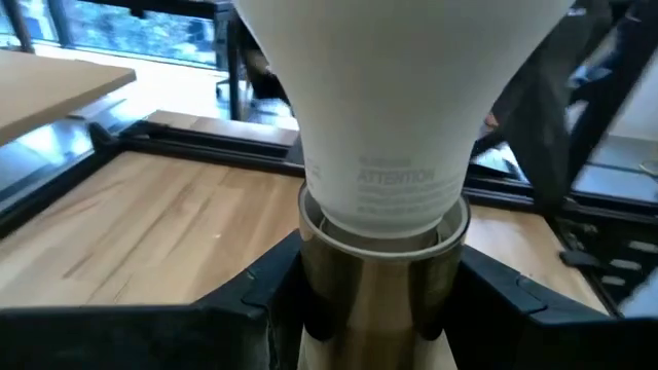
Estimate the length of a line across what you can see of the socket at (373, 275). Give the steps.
Actual size: about 3.5 cm
Endpoints: (305, 275), (454, 275)
Size in the image = 454 - 305 = 149 px
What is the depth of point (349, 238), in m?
0.070
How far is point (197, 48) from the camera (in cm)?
323.4
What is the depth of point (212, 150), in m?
0.600
